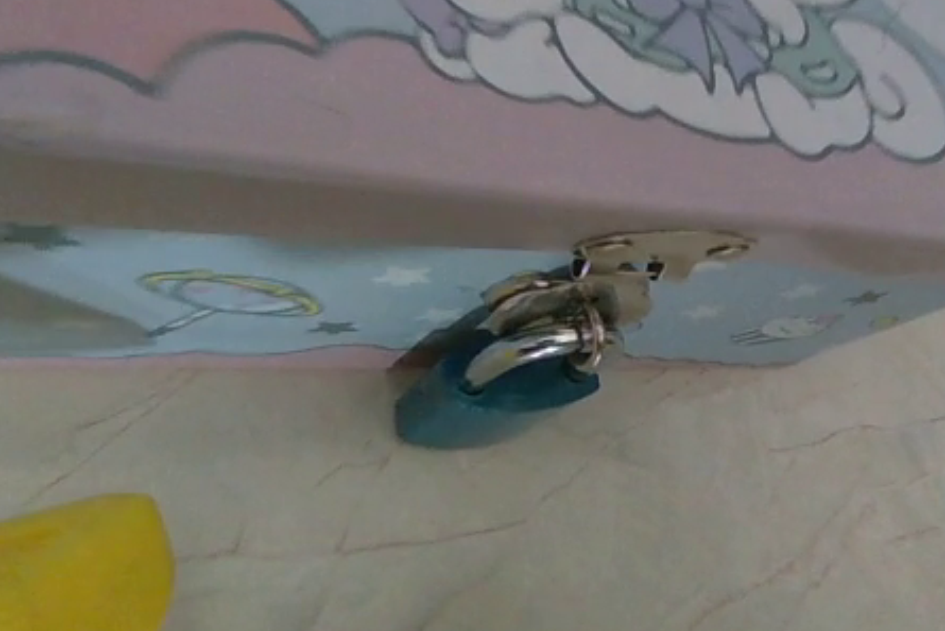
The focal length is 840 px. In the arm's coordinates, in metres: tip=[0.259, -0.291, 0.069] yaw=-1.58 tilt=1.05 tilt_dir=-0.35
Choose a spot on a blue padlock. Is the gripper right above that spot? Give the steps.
Blue padlock: pixel (508, 372)
Spot straight below the gripper: (433, 577)
Gap right in the image ≈ -0.002 m
Gap up in the image ≈ 0.024 m
Image right, in the arm's axes = (cos(yaw), sin(yaw)) = (cos(-1.58), sin(-1.58)) = (-0.009, -1.000)
Image up, in the arm's axes = (-sin(yaw), cos(yaw)) = (1.000, -0.009)
Move = gap right · image right + gap up · image up = -0.002 · (-0.009, -1.000) + 0.024 · (1.000, -0.009) = (0.024, 0.002) m
New position = tip + move = (0.259, -0.291) + (0.024, 0.002) = (0.283, -0.289) m
Length of the move = √(0.024² + 0.002²) = 0.024 m
Lined up (within 0.02 m)? 0.024 ≥ 0.02, so no
